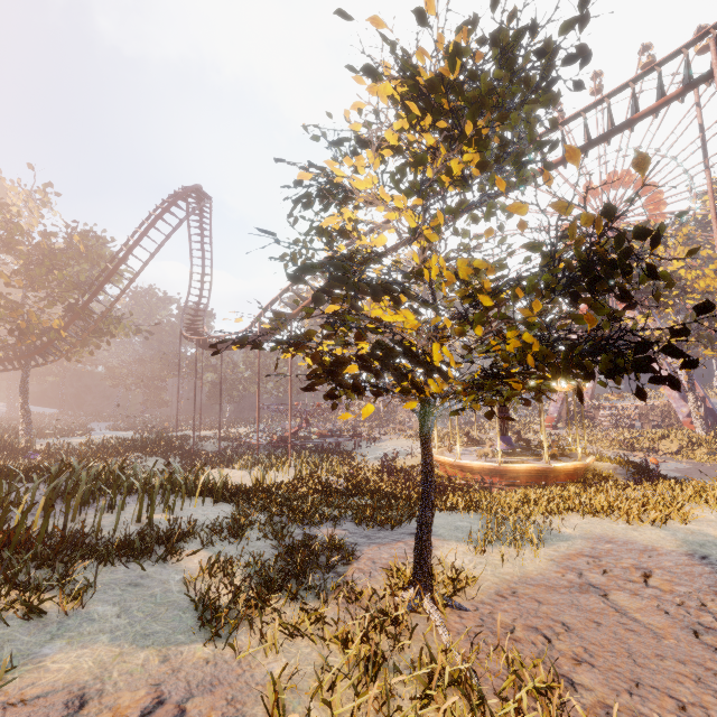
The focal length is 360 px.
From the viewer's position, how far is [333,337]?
4.43m

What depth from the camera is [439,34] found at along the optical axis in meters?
4.14

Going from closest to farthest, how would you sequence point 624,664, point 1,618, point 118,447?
1. point 1,618
2. point 624,664
3. point 118,447

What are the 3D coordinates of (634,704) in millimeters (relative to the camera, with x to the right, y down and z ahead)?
(2658, 3327, 3451)

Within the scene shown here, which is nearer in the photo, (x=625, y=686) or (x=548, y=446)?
(x=625, y=686)

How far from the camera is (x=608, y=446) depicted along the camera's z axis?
107 feet

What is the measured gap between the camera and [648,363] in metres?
3.56

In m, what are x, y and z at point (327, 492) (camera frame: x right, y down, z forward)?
(-1.21, 5.27, 14.12)

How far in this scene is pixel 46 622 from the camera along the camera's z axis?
12.5 feet

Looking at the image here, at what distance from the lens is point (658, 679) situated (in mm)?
3762

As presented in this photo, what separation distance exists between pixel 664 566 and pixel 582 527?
1.98 meters

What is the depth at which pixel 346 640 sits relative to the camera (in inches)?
158

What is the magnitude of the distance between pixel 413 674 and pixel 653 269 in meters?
4.08

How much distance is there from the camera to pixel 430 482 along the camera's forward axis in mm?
5250

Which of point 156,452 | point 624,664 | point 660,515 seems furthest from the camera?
point 156,452

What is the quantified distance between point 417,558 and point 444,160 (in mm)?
5443

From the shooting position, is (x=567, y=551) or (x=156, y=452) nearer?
(x=567, y=551)

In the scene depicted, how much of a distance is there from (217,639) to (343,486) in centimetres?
1159

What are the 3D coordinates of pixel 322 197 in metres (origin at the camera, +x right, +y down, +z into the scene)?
(-0.52, -2.32, 5.17)

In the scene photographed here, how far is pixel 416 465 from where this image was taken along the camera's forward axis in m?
22.4

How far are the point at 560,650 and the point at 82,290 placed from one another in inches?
1472

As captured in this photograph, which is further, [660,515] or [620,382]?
[660,515]

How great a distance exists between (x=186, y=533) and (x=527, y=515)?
7549 millimetres
